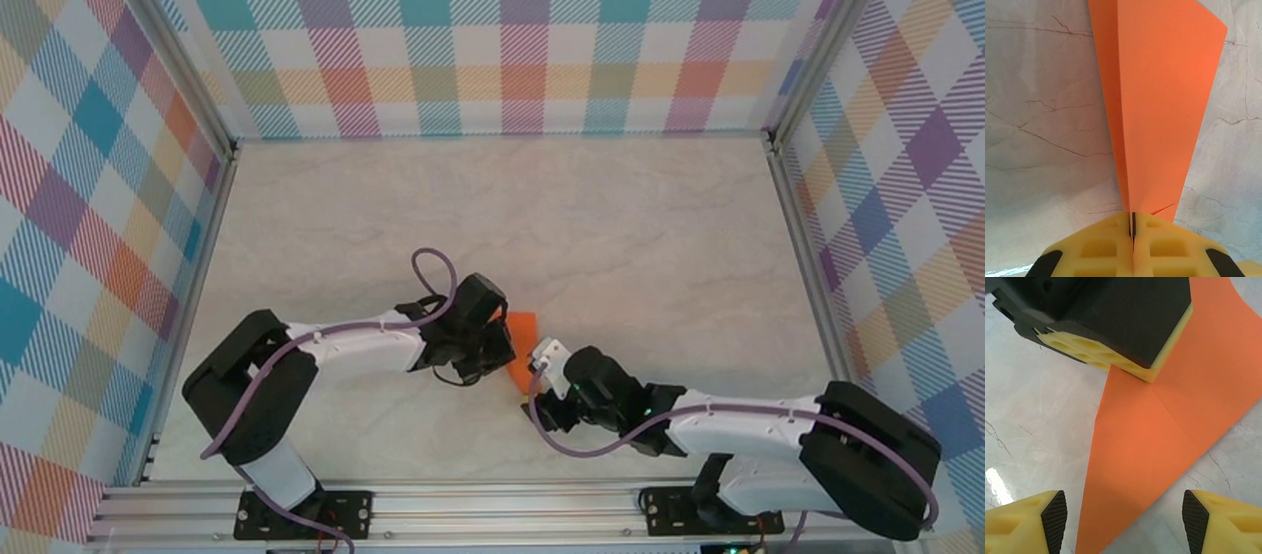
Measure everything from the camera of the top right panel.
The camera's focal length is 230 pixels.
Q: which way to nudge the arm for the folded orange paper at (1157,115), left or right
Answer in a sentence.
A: Relative to my fingers, the folded orange paper at (1157,115) is on my right.
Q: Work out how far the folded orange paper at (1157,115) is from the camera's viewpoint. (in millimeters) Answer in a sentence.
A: The folded orange paper at (1157,115) is at a depth of 116 millimeters.
